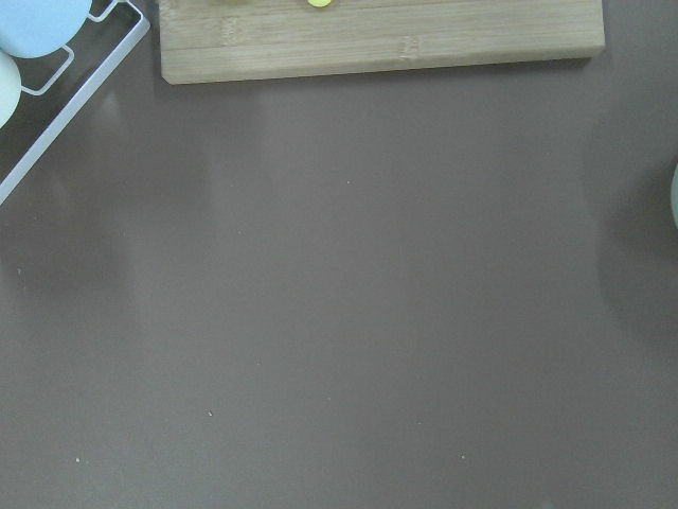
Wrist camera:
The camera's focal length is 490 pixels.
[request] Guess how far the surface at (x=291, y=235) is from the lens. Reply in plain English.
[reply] The surface at (x=291, y=235) sits about 38.0 centimetres away.
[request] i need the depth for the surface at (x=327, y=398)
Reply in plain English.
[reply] 37.8 centimetres.
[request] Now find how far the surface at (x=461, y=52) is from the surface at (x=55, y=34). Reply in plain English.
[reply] About 27.0 centimetres, straight-line.
